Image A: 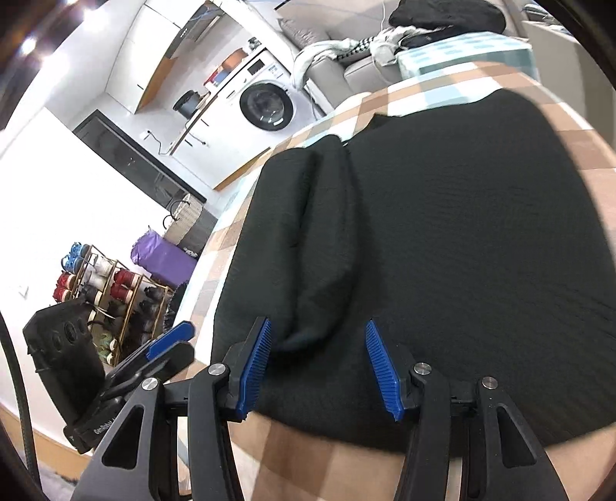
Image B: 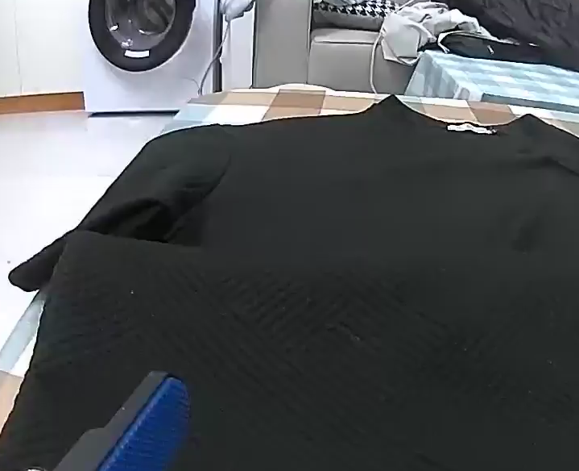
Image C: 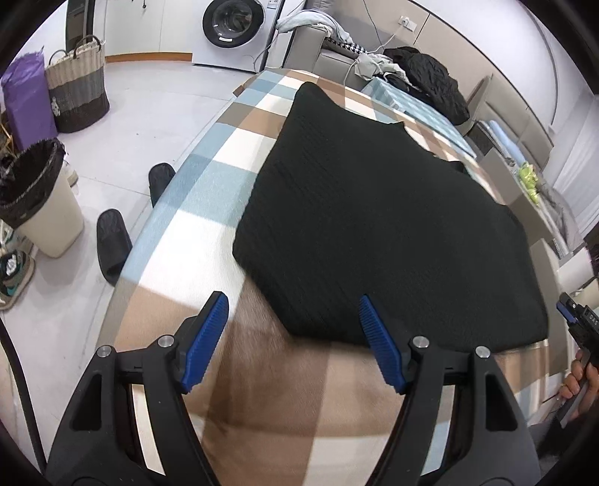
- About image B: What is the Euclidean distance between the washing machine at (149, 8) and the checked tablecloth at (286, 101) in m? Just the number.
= 1.92
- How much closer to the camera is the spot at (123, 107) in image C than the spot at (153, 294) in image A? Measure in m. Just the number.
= 0.41
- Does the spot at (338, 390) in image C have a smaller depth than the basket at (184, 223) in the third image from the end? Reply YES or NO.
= YES
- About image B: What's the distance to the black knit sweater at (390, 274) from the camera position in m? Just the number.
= 0.30
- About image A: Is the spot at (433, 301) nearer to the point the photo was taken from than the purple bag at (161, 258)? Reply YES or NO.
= YES
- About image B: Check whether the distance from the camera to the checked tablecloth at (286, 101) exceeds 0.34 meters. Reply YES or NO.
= YES
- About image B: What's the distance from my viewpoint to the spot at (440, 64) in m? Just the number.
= 1.48
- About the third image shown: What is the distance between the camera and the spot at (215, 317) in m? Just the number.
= 0.10
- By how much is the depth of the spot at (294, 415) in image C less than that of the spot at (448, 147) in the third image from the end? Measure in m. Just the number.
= 0.05
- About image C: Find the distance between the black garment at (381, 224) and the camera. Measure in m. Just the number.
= 0.22
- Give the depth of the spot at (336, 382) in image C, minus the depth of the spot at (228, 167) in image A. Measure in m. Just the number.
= -2.64
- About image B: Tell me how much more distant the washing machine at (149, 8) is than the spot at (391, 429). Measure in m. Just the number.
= 2.01
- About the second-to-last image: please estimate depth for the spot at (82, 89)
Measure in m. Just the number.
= 2.44
